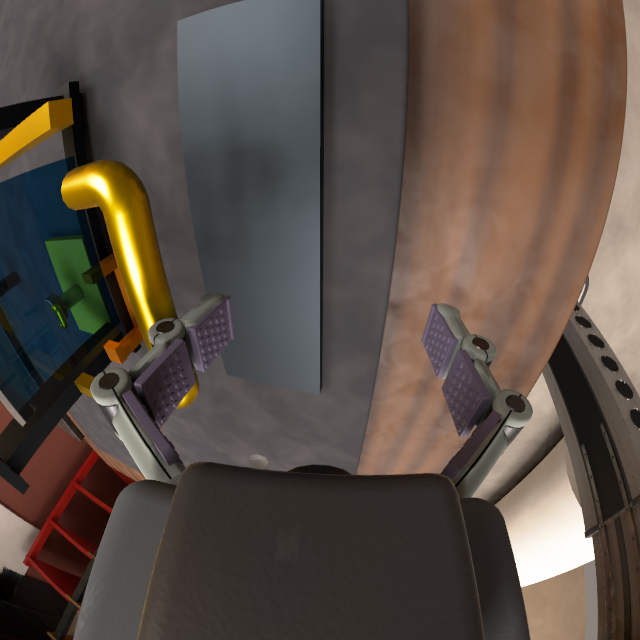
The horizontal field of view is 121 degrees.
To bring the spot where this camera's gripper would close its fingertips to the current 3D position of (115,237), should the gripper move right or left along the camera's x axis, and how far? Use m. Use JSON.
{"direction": "left", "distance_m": 0.071}

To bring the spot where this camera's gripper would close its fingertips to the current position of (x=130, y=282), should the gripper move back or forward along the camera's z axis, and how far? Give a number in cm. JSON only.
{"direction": "back", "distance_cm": 4.4}

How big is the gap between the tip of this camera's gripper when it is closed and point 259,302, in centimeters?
10.9

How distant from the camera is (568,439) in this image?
530mm

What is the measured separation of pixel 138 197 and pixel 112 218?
1.1 cm

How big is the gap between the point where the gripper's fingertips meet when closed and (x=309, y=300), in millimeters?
86

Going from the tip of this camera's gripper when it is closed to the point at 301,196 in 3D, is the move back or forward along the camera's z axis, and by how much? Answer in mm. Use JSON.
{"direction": "forward", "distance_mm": 41}

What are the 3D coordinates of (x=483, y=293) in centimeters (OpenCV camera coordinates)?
(12.9, -2.1, 21.5)

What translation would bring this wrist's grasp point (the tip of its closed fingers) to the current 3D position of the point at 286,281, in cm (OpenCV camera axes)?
(-2.5, -2.7, 8.0)

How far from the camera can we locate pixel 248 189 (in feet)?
0.608

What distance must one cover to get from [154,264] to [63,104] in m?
0.084

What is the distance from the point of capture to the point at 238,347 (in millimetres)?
274

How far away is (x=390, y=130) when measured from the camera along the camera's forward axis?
153mm

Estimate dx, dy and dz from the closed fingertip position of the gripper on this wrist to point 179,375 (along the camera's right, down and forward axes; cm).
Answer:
(-5.1, 2.2, -3.9)

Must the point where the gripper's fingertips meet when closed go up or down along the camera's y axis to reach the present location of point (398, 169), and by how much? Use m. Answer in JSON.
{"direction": "up", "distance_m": 0.090}

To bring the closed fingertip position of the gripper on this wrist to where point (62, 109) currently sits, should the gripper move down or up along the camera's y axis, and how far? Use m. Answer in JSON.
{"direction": "up", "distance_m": 0.083}

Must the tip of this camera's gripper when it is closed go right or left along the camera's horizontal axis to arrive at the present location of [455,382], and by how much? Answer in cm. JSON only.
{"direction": "right", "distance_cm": 5.2}

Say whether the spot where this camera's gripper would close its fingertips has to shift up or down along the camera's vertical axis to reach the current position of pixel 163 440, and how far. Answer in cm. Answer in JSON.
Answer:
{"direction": "down", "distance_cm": 3.3}

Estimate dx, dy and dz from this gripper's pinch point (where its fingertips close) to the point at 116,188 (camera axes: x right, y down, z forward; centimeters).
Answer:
(-6.7, -4.2, -6.2)
